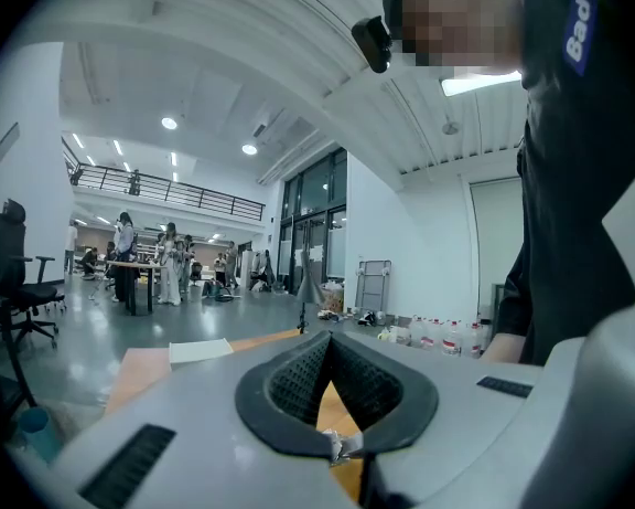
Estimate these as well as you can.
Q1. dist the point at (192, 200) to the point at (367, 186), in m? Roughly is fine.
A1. roughly 5.0m

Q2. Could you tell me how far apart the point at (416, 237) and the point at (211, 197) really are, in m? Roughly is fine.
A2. roughly 5.7m

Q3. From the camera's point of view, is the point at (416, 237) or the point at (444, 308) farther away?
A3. the point at (416, 237)

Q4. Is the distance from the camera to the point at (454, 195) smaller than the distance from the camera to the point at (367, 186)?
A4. yes

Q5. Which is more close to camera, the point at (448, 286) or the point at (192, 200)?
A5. the point at (448, 286)

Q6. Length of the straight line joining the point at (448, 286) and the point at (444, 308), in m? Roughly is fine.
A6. roughly 0.3m

